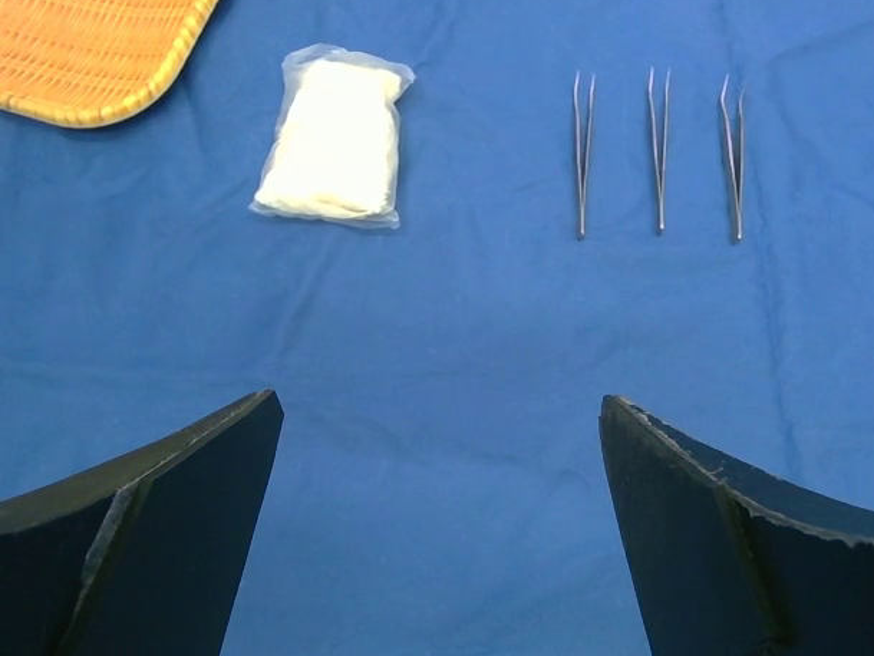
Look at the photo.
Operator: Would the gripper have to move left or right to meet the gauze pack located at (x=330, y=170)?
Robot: left
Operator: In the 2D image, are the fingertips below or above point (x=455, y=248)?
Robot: below
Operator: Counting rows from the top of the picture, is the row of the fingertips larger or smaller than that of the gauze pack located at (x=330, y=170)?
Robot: larger
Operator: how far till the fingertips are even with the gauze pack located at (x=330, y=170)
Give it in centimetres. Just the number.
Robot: 21.3
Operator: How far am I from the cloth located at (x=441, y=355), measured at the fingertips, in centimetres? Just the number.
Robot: 18.4
